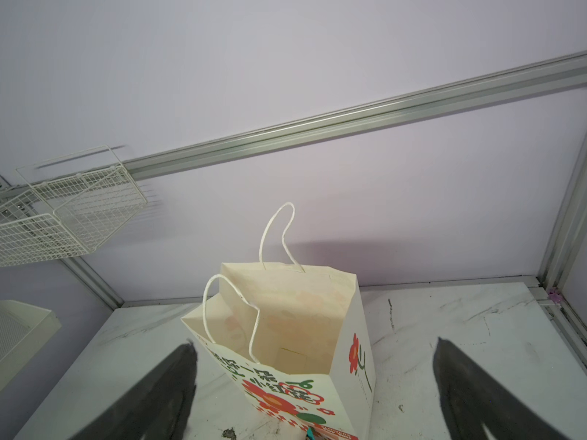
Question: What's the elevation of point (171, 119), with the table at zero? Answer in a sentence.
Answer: Point (171, 119) is 446 millimetres above the table.

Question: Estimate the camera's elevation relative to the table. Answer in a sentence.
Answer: The camera is 502 millimetres above the table.

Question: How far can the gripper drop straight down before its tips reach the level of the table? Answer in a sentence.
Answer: The tool tip's height over the table is 411 millimetres.

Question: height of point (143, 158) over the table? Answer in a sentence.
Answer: Measured up from the table, point (143, 158) is at 397 millimetres.

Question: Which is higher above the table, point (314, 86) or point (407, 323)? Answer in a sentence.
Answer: Of point (314, 86) and point (407, 323), point (314, 86) is higher.

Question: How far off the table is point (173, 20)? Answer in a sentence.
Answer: Relative to the table, the height of point (173, 20) is 565 millimetres.

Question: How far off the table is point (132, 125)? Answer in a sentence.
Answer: Relative to the table, the height of point (132, 125) is 455 millimetres.

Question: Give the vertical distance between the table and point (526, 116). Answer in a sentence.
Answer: Relative to the table, the height of point (526, 116) is 324 millimetres.

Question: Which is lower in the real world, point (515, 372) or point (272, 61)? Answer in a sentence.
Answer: The one that's lower is point (515, 372).

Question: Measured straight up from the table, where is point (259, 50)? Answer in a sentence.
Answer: Point (259, 50) is 500 millimetres above the table.

